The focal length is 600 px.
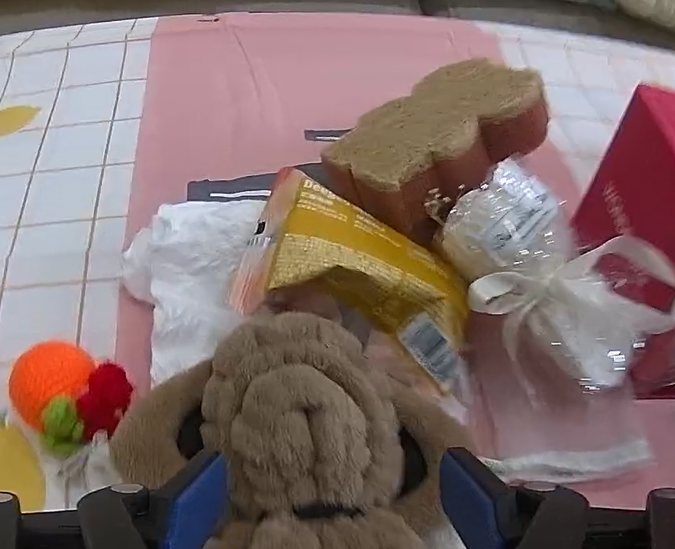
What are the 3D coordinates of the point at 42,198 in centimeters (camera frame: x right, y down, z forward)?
(-18.1, -4.9, 33.7)

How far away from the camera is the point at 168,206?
283mm

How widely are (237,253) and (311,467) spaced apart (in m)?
0.12

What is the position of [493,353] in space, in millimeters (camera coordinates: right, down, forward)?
(75, 37, 279)

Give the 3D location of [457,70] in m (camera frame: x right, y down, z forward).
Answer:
(0.068, -0.118, 0.327)

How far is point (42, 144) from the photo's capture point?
36.9 cm

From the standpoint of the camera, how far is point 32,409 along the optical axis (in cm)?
22.0

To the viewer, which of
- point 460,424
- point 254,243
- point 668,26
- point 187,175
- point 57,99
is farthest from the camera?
point 668,26

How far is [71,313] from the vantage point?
28.8cm

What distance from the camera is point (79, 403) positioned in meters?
0.23

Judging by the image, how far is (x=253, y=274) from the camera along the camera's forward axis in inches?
9.44

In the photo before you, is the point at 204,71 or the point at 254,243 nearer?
the point at 254,243

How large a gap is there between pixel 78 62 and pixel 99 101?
0.06 metres

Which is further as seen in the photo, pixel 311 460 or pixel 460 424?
pixel 460 424

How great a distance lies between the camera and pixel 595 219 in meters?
0.31

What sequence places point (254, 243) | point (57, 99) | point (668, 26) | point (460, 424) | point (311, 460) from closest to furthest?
point (311, 460), point (460, 424), point (254, 243), point (57, 99), point (668, 26)

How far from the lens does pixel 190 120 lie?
392mm

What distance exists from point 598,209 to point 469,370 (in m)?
0.12

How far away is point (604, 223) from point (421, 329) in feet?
0.43

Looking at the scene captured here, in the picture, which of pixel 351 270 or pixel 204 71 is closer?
pixel 351 270

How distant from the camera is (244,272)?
241mm

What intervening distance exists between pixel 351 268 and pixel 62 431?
0.14 metres
